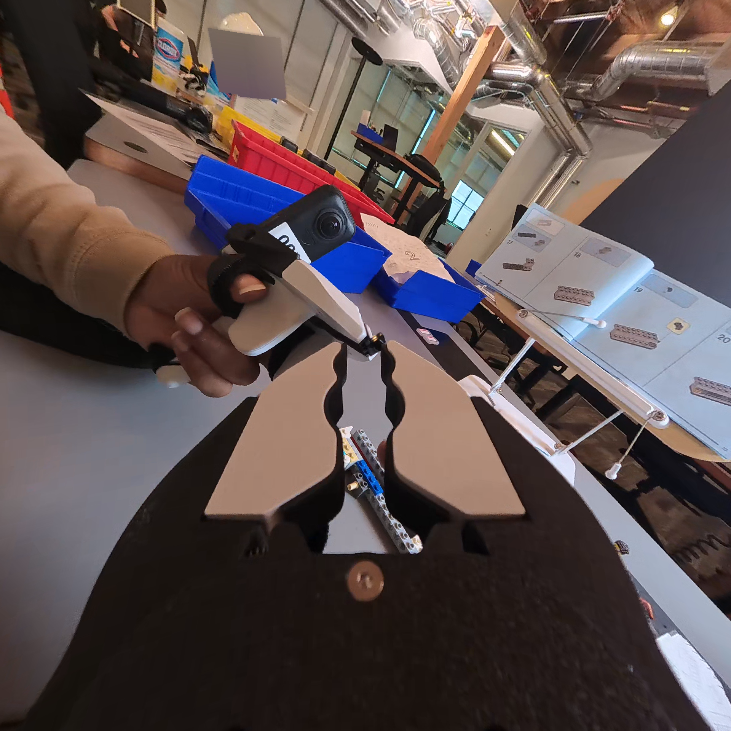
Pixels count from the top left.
**How far is the spot at pixel (176,128) beyond the spot at pixel (289,439) as seen from the camera? Round it.**
0.8m

**is the spot at pixel (601,448) closer than 2m to the camera
Reply YES or NO.**
NO

**please estimate depth for the spot at pixel (550,159)
Round it.**
4.6m

**Please identify which of the spot at pixel (337,413) and the spot at pixel (206,75) is nearest the camera.**
the spot at pixel (337,413)

**depth from camera for the spot at pixel (712,61)
Round it.**
2.3m

**Next, the distance between the spot at pixel (337,413) and the spot at pixel (206,75). Round it.**
1.9m

**Kindly provide the distance between the spot at pixel (712,61) and the spot at pixel (601,448). Round it.**
3.1m

